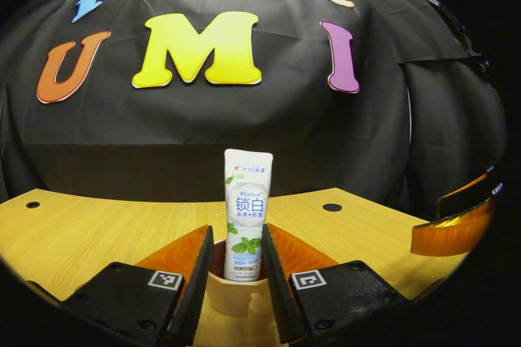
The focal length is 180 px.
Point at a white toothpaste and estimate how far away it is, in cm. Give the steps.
Position in the image: (246, 211)
Opposite edges: (226, 215), (266, 215)
Span in pixels = 266 - 226 = 40 px
Actual span: about 2.9 cm
Depth = focal length * actual span / span in pixels = 180 * 2.9 / 40 = 13.1 cm
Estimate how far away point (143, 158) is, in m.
0.381
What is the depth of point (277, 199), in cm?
47.2
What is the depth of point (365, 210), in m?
0.371
